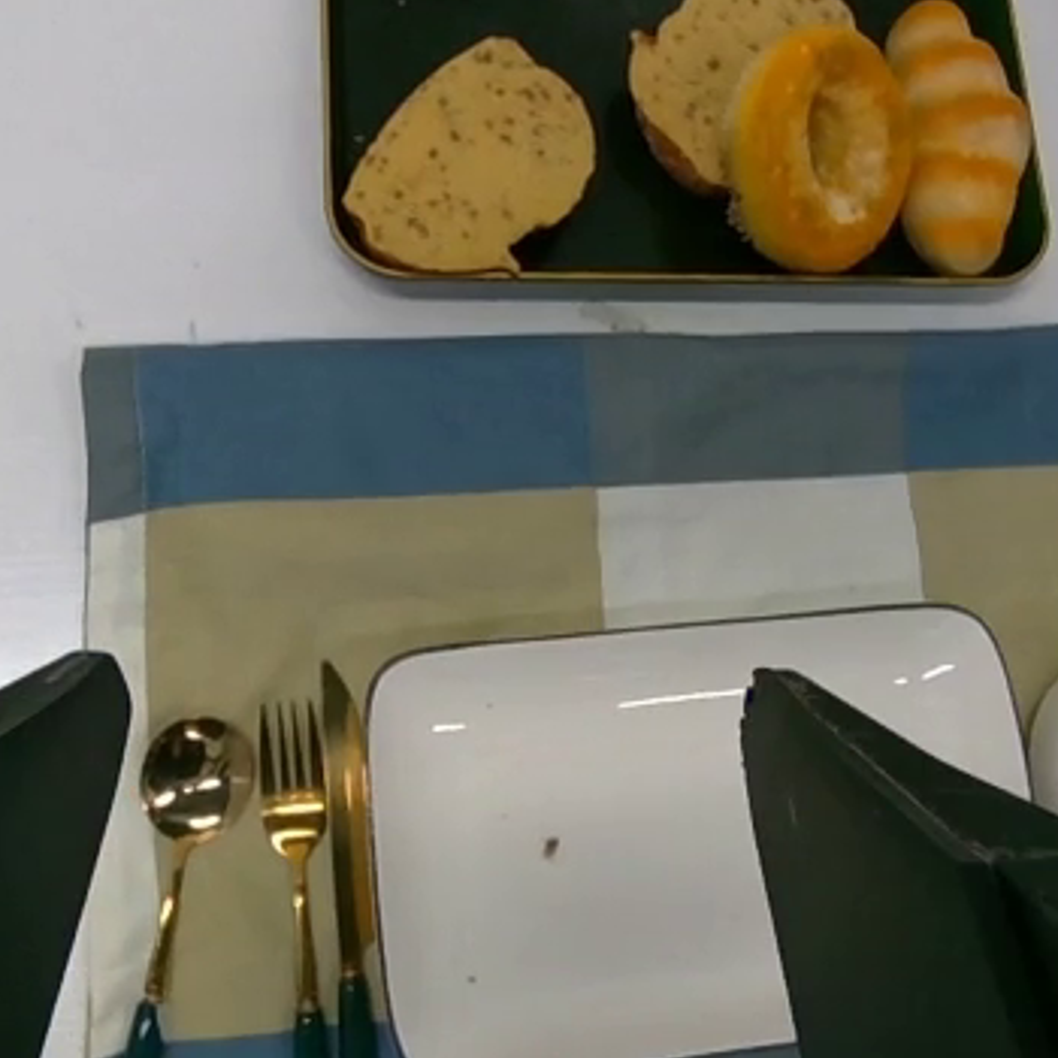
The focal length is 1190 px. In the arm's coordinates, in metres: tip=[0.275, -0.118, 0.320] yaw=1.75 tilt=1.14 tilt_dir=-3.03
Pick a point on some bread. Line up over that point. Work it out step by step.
Bread: at (485, 158)
Where the gripper would land: (338, 801)
Offset right in the picture ≈ 0.048 m
Offset up in the picture ≈ 0.254 m
Picture right, in the arm's axes = (cos(yaw), sin(yaw)) = (cos(1.75), sin(1.75)) = (-0.178, 0.984)
Picture up, in the arm's axes = (-sin(yaw), cos(yaw)) = (-0.984, -0.178)
Move = offset right × picture right + offset up × picture up = 0.048 × (-0.178, 0.984) + 0.254 × (-0.984, -0.178) = (-0.258, 0.002) m
New position = tip + move = (0.275, -0.118) + (-0.258, 0.002) = (0.017, -0.116) m
Distance to move = √((-0.258)² + 0.002²) = 0.258 m
Lined up to begin with (within 0.02 m)? 0.258 ≥ 0.02, so no
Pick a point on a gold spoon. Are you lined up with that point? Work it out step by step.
Gold spoon: at (194, 784)
Where the gripper would land: (338, 801)
Offset right in the picture ≈ -0.052 m
Offset up in the picture ≈ 0.005 m
Picture right, in the arm's axes = (cos(yaw), sin(yaw)) = (cos(1.75), sin(1.75)) = (-0.178, 0.984)
Picture up, in the arm's axes = (-sin(yaw), cos(yaw)) = (-0.984, -0.178)
Move = offset right × picture right + offset up × picture up = -0.052 × (-0.178, 0.984) + 0.005 × (-0.984, -0.178) = (0.004, -0.052) m
New position = tip + move = (0.275, -0.118) + (0.004, -0.052) = (0.279, -0.170) m
Distance to move = √(0.004² + (-0.052)²) = 0.052 m
Lined up (within 0.02 m)? 0.052 ≥ 0.02, so no
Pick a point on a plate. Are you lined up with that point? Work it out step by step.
Plate: at (566, 847)
Where the gripper would land: (338, 801)
Offset right in the picture ≈ 0.086 m
Offset up in the picture ≈ -0.016 m
Picture right, in the arm's axes = (cos(yaw), sin(yaw)) = (cos(1.75), sin(1.75)) = (-0.178, 0.984)
Picture up, in the arm's axes = (-sin(yaw), cos(yaw)) = (-0.984, -0.178)
Move = offset right × picture right + offset up × picture up = 0.086 × (-0.178, 0.984) + (-0.016) × (-0.984, -0.178) = (0.000, 0.087) m
New position = tip + move = (0.275, -0.118) + (0.000, 0.087) = (0.275, -0.031) m
Distance to move = √(0.000² + 0.087²) = 0.087 m
Lined up (within 0.02 m)? 0.087 ≥ 0.02, so no
